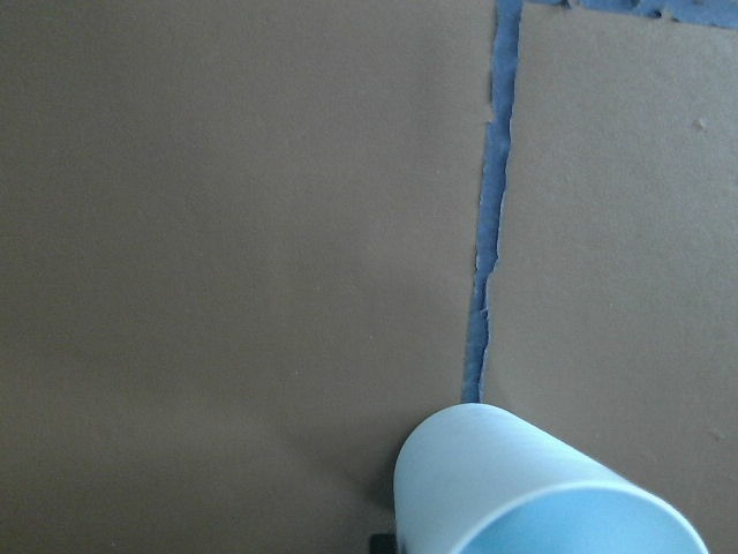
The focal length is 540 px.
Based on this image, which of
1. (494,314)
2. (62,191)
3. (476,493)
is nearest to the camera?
(476,493)

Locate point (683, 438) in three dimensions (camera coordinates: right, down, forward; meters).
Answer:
(0.130, 0.065, 0.221)

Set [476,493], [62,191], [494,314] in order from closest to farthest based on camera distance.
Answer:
[476,493] → [62,191] → [494,314]

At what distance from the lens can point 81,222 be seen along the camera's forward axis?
0.586 feet

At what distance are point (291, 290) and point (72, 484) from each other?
104 mm

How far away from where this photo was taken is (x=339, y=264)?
192 mm

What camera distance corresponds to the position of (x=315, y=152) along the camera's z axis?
0.186 m

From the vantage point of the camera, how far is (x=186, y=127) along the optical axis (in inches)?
7.06

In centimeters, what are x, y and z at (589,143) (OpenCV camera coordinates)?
(8.2, -5.1, 19.9)

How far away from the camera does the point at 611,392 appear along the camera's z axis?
0.702ft

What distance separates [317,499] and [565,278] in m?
0.126

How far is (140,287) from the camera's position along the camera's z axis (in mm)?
184

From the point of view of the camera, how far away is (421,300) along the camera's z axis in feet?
0.650

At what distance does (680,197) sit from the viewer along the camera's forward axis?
20.7cm

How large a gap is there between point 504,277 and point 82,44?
0.538 feet

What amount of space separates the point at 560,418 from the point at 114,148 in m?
0.191

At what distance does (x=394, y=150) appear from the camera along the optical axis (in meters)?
0.190

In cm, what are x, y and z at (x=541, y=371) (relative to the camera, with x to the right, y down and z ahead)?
(6.7, 3.5, 20.8)

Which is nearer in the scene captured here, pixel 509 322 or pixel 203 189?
pixel 203 189

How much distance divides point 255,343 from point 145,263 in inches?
1.82

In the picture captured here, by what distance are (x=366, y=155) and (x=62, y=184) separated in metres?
0.101

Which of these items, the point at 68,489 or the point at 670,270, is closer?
the point at 68,489
